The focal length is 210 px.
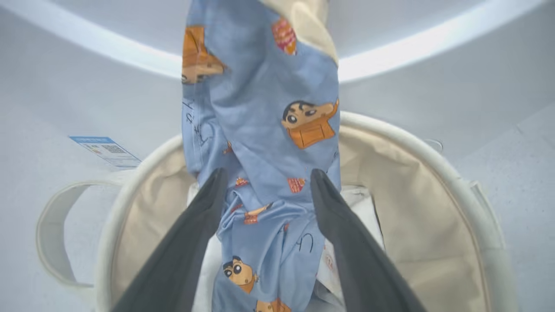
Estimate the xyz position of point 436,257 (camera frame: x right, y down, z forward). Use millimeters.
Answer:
(144, 96, 186)

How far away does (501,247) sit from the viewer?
139 mm

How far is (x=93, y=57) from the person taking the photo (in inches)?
6.63

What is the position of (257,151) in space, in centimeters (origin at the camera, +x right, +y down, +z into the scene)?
(-1.8, 0.0, 20.4)

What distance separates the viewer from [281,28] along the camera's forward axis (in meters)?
0.115

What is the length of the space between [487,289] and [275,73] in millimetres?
211

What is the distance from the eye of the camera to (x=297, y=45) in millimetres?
120

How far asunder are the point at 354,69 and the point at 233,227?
0.190 meters

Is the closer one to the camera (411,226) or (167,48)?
(167,48)

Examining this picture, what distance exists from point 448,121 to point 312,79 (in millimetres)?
200

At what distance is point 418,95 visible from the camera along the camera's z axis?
0.199 meters

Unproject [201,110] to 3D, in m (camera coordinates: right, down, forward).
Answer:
(-0.069, -0.037, 0.195)

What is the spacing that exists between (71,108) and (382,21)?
32.3cm

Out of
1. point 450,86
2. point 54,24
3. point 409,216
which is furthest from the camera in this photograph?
point 409,216

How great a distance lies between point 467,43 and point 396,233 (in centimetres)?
19.6

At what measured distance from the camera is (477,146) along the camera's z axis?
28.7 cm

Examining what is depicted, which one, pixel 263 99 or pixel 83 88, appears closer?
pixel 263 99

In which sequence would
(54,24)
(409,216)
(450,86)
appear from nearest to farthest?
(54,24) < (450,86) < (409,216)

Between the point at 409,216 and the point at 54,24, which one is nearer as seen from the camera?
the point at 54,24

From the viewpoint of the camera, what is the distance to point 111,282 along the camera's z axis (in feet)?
0.504

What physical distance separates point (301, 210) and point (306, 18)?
16.9 cm

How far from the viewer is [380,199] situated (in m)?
0.271

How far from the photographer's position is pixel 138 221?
0.189 meters
